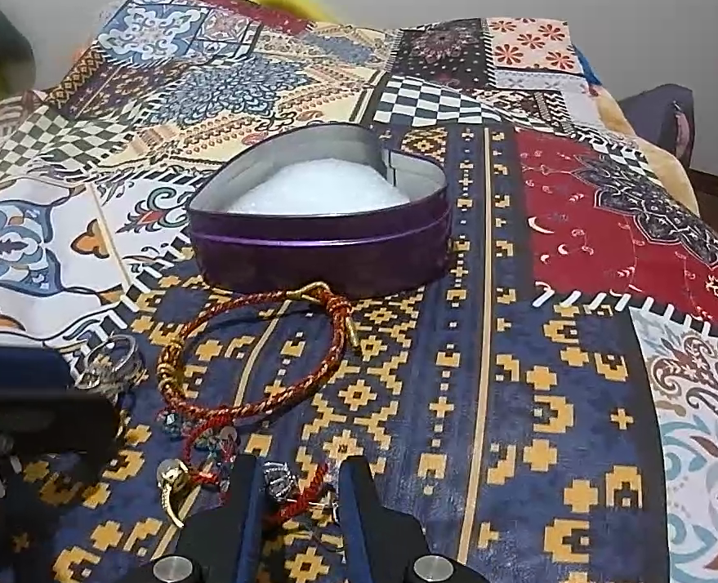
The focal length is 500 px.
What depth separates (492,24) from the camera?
26.63 inches

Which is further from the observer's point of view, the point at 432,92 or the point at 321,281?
the point at 432,92

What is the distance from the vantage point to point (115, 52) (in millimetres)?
550

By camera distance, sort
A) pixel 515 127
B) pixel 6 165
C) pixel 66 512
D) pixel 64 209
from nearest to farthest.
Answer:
pixel 66 512, pixel 64 209, pixel 515 127, pixel 6 165

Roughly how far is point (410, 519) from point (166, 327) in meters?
0.12

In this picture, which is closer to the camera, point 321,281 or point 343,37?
point 321,281

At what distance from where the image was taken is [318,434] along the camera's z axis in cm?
13.5

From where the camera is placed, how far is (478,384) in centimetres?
14.1

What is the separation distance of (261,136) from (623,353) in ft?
0.81

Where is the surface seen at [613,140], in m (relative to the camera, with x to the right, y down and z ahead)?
(0.245, -0.148, 0.425)

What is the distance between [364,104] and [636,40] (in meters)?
1.38

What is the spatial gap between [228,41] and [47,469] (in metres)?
0.60

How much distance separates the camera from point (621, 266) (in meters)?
0.19

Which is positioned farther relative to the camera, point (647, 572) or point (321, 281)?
point (321, 281)

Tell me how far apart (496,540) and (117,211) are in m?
0.25

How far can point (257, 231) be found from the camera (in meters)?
0.17

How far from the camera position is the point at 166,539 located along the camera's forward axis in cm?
10.8

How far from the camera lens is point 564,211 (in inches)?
8.73

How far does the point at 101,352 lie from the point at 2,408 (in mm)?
68

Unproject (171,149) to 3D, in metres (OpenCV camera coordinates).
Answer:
(-0.116, -0.094, 0.298)

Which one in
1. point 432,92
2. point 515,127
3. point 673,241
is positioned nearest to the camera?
point 673,241

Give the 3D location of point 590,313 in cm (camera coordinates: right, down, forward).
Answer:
(8.1, 0.6, 16.2)

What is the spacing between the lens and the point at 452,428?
0.428 feet
